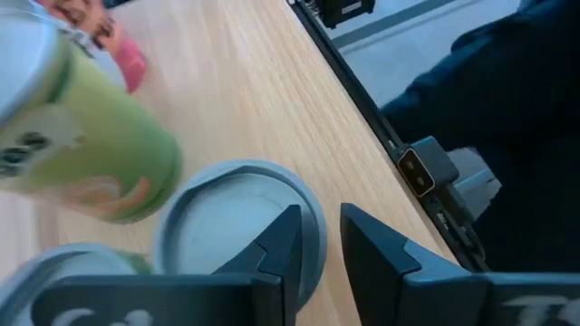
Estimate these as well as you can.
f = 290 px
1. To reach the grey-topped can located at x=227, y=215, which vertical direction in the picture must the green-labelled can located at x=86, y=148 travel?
down
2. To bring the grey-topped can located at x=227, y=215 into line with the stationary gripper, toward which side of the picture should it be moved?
right
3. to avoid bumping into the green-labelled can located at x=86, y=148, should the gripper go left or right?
right
